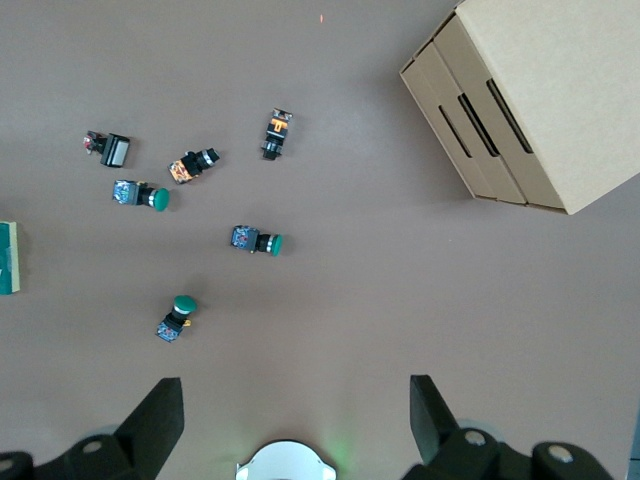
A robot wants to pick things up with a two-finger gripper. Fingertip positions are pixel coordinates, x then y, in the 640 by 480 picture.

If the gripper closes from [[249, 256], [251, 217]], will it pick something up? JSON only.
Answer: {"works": true}

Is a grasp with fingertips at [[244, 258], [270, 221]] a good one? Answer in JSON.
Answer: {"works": true}

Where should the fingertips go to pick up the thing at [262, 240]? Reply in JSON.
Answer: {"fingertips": [[253, 254], [261, 223]]}

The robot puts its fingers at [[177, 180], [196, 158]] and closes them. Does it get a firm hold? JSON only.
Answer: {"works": false, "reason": "finger_hits_object"}

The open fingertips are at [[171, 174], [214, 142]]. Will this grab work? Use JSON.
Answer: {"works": true}

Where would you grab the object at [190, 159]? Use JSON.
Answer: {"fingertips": [[185, 148], [207, 178]]}

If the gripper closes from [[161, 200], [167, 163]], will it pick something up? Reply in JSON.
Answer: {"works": false, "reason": "finger_hits_object"}

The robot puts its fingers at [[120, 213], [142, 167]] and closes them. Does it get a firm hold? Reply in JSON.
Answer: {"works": true}

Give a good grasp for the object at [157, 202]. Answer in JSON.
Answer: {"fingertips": [[142, 210], [147, 177]]}

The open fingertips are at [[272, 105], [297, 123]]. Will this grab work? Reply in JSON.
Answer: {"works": true}

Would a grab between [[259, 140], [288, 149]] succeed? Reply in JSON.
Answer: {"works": true}

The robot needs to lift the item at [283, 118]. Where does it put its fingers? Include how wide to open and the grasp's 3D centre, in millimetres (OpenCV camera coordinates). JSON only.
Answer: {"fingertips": [[262, 131], [291, 141]], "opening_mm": 49, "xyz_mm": [-72, -168, 618]}

